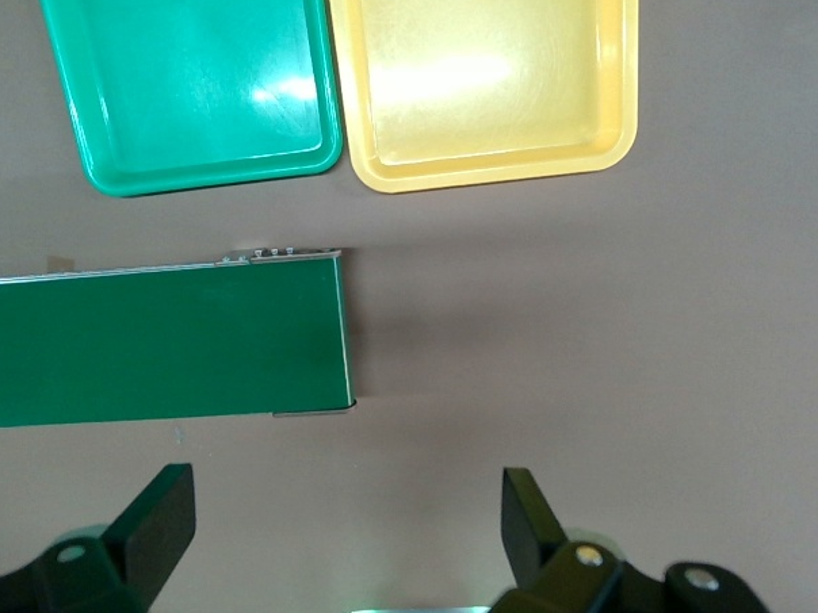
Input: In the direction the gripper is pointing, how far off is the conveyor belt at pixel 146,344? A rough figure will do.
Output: Looks like 34 centimetres.
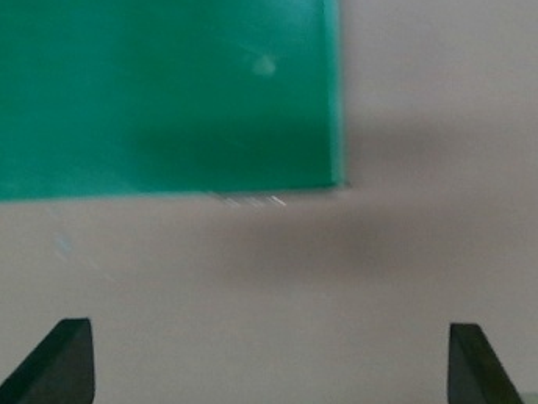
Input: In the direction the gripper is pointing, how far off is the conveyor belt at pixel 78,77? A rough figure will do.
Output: Looks like 21 centimetres.
